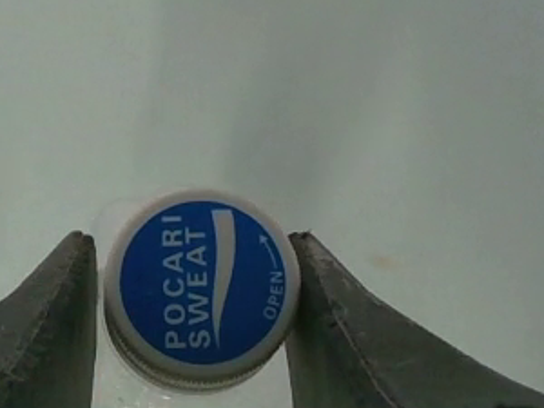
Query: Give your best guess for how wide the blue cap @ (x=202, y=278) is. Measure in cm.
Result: 2.9 cm
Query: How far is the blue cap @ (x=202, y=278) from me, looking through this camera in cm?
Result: 11.5 cm
